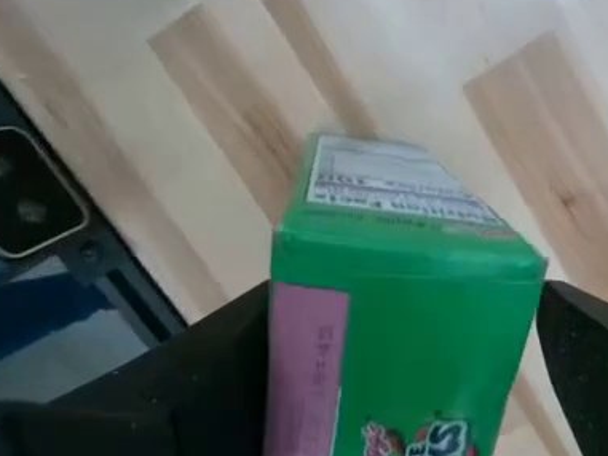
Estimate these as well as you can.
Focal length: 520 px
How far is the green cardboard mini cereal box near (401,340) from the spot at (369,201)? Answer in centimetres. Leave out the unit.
2.7
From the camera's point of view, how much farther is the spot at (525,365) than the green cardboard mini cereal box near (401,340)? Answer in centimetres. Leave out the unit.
12.9
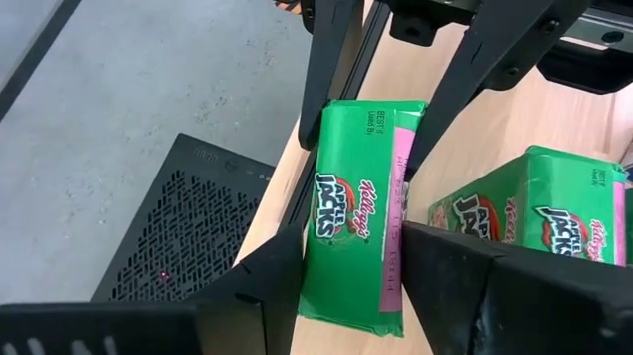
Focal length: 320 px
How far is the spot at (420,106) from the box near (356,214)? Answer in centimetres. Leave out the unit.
4.0
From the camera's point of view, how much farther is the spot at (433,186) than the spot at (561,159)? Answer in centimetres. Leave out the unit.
13.0
